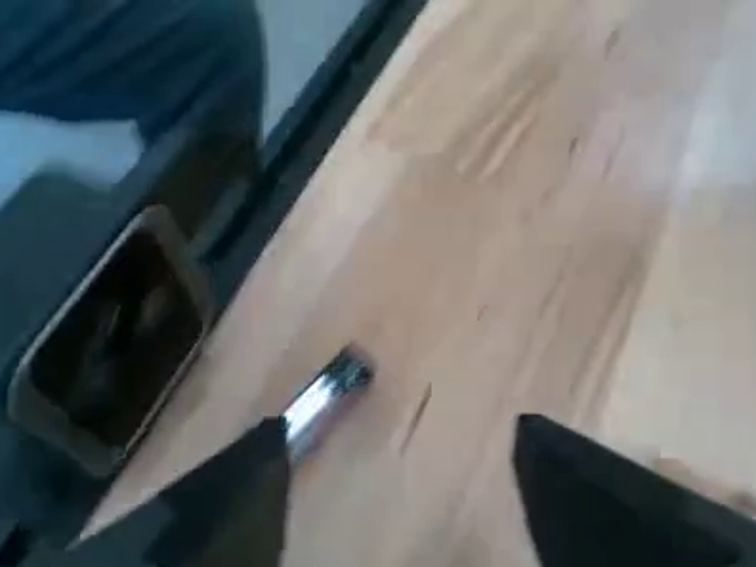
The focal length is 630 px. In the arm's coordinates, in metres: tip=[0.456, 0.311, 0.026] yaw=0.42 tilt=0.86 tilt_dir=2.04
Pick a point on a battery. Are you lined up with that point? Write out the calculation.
Battery: pixel (325, 399)
Going straight down, the gripper lands at: (410, 492)
Gap right in the picture ≈ -0.019 m
Gap up in the picture ≈ 0.022 m
Picture right, in the arm's axes = (cos(yaw), sin(yaw)) = (cos(0.42), sin(0.42)) = (0.913, 0.408)
Picture up, in the arm's axes = (-sin(yaw), cos(yaw)) = (-0.408, 0.913)
Move = gap right × picture right + gap up × picture up = -0.019 × (0.913, 0.408) + 0.022 × (-0.408, 0.913) = (-0.026, 0.012) m
New position = tip + move = (0.456, 0.311) + (-0.026, 0.012) = (0.430, 0.323) m
Length of the move = √((-0.026)² + 0.012²) = 0.029 m
Lined up (within 0.02 m)? 0.029 ≥ 0.02, so no
